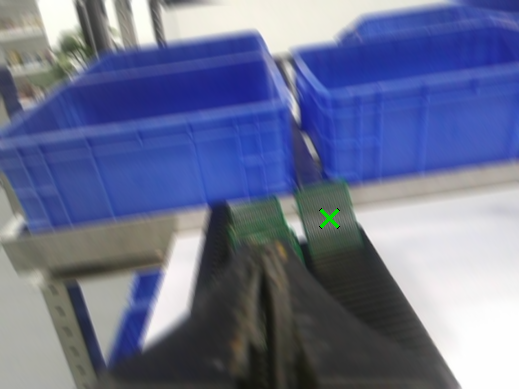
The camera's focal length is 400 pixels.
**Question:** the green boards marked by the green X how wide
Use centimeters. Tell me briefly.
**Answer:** Probably around 5.8 cm.

